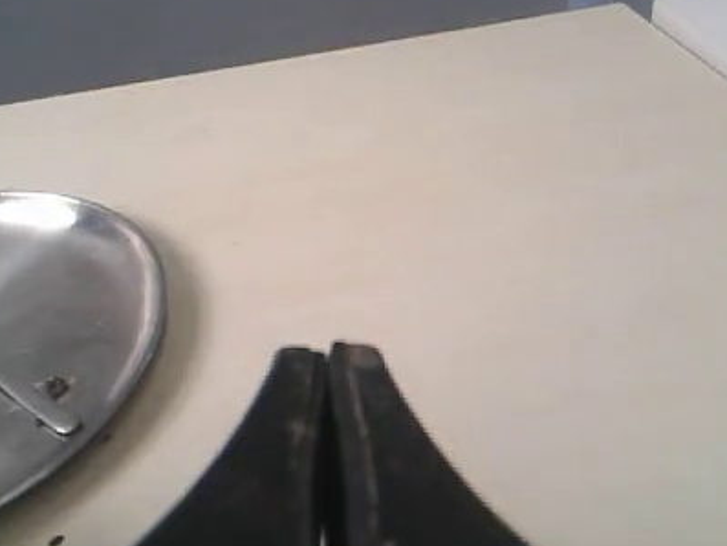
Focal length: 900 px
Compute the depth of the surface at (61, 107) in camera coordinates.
66.0 centimeters
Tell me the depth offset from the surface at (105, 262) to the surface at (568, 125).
9.7 centimeters
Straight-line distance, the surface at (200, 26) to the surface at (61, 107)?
30.4 centimeters
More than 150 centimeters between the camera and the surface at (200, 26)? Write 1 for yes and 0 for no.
0
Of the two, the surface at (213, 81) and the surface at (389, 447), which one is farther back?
The surface at (213, 81)
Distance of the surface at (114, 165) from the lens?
58.7 centimeters
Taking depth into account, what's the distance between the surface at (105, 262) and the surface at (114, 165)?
12.3 centimeters
